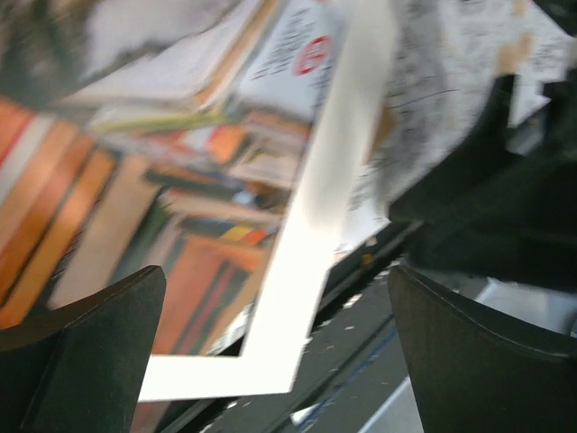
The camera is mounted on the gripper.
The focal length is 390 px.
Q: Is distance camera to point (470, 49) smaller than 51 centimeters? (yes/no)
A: Yes.
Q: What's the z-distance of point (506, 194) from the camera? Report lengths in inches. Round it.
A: Depth: 7 inches.
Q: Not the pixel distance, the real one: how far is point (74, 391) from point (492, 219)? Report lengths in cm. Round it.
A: About 18 centimeters apart.
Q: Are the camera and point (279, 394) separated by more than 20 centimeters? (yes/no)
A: Yes.
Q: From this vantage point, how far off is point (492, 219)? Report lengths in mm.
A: It's 180 millimeters away.
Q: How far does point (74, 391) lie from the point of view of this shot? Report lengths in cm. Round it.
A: I'd estimate 8 centimeters.
